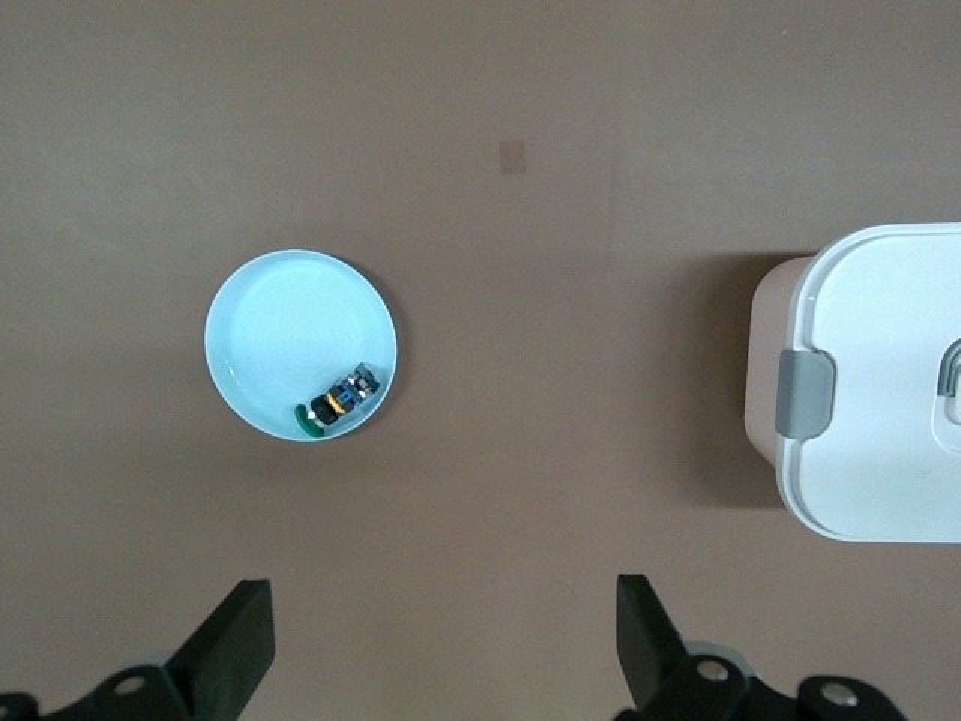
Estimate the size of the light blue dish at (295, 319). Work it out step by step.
Actual size ~ 18.5 cm
Opposite edges: (231, 276), (370, 415)
Apparent size = sqrt((370 - 231)**2 + (415 - 276)**2) = 197 px
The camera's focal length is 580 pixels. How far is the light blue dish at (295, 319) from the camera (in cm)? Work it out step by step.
Depth = focal length * actual size / apparent size = 580 * 18.5 / 197 = 54.5 cm
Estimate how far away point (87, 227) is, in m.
0.552
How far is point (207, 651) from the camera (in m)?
0.115
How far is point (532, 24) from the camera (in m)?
0.513
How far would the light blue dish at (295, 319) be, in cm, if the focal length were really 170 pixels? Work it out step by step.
Depth = focal length * actual size / apparent size = 170 * 18.5 / 197 = 16.0 cm
